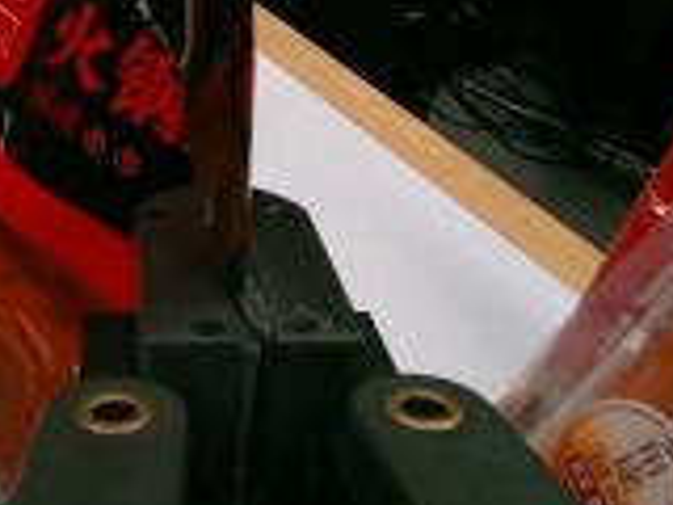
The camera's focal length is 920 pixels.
Query: Distance to the surface at (519,86) exceeds distance to the packet located at (35,10) by how much?
Result: Just about 2.044 metres.
Query: the depth at the surface at (283,237)?
Result: Estimated at 0.099 metres.
Query: Looking at this photo, is the surface at (620,98) or the surface at (288,237) farther from where the picture was taken?
Result: The farther one is the surface at (620,98).
Query: how far the surface at (288,237) from the packet located at (35,10)
Result: Looks like 0.042 metres.
Query: Quick check: how far is the surface at (44,481) from the surface at (620,98)?
Result: The distance is about 1.898 metres.
